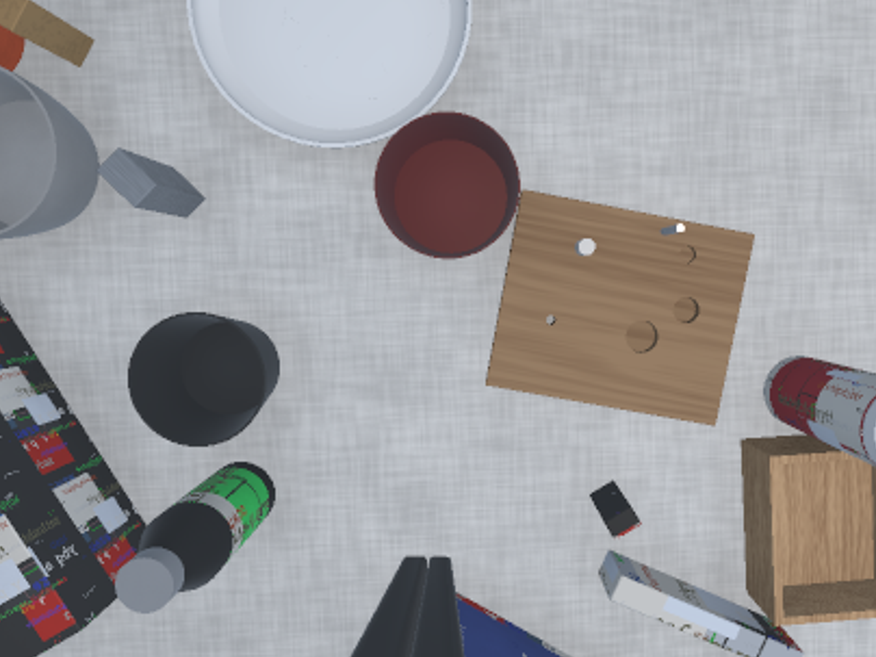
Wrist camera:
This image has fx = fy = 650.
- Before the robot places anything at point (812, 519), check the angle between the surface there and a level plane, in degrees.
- roughly 0°
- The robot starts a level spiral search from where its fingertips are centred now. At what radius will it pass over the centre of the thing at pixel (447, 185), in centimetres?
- roughly 11 cm
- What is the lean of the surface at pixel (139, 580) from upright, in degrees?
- roughly 90°
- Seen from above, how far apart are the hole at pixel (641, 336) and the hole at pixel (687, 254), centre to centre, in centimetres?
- roughly 7 cm
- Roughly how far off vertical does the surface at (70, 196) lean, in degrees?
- roughly 8°
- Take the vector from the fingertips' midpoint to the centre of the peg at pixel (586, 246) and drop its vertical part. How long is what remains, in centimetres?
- roughly 11 cm
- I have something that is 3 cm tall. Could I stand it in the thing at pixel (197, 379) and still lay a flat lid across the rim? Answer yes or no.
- yes
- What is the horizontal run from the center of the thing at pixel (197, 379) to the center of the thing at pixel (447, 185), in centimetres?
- roughly 20 cm
